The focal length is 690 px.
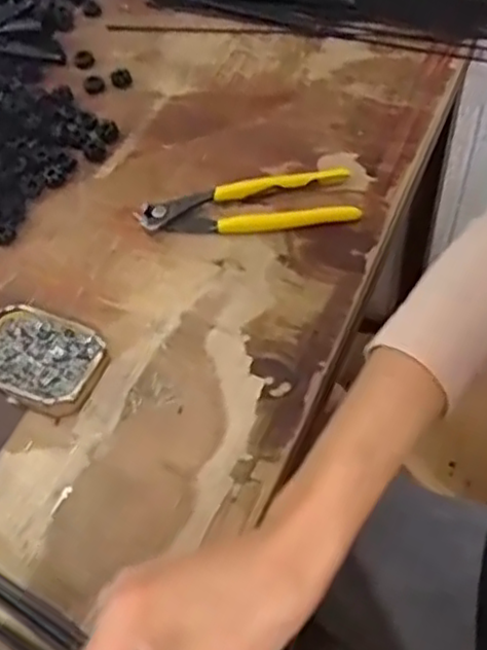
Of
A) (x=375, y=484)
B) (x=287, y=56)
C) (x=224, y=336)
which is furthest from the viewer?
(x=287, y=56)

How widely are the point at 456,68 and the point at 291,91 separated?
0.147m

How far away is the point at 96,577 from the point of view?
39.6cm

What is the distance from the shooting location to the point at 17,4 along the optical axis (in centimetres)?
68.7

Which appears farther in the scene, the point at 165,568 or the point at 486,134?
the point at 486,134

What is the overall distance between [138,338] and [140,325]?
1.1 centimetres

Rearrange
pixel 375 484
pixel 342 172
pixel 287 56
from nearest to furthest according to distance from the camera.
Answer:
pixel 375 484 < pixel 342 172 < pixel 287 56

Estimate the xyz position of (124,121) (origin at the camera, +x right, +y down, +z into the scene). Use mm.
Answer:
(-105, -179, 597)

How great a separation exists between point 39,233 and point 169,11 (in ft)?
0.983

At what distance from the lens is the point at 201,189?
0.553m

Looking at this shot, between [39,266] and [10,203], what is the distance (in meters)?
0.066

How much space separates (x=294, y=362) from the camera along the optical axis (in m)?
0.460

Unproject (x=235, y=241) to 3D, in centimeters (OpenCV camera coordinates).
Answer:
(-0.6, -6.3, 51.6)

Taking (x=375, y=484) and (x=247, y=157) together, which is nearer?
(x=375, y=484)

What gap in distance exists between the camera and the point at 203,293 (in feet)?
1.639

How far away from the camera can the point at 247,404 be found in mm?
447

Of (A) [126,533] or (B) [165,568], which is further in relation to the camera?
(A) [126,533]

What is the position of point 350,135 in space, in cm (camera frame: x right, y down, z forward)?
(9.0, -15.9, 57.0)

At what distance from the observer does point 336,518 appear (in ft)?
1.084

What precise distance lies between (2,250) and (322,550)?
13.44 inches

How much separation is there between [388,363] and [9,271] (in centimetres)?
30.1

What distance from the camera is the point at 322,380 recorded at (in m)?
0.455

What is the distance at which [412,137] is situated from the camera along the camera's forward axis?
1.820 feet
